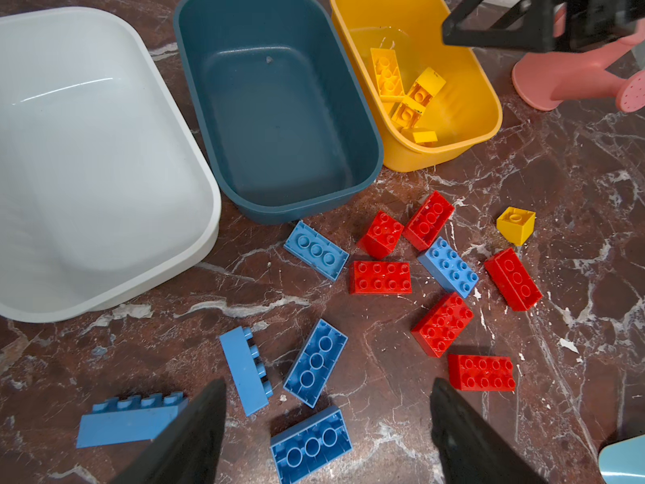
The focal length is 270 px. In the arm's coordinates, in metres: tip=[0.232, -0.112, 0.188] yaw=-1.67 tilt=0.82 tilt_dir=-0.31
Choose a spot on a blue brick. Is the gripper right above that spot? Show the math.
Blue brick: at (310, 446)
Spot straight below the gripper: (284, 362)
Offset right in the picture: about 0.024 m
Offset up in the picture: about -0.062 m
Picture right, in the arm's axes = (cos(yaw), sin(yaw)) = (cos(-1.67), sin(-1.67)) = (-0.099, -0.995)
Picture up, in the arm's axes = (-sin(yaw), cos(yaw)) = (0.995, -0.099)
Move = offset right * picture right + offset up * picture up = 0.024 * (-0.099, -0.995) + (-0.062) * (0.995, -0.099) = (-0.064, -0.018) m
New position = tip + move = (0.232, -0.112) + (-0.064, -0.018) = (0.168, -0.130) m
Length of the move = sqrt((-0.064)^2 + (-0.018)^2) = 0.066 m
Lined up (within 0.02 m)? 0.066 >= 0.02, so no
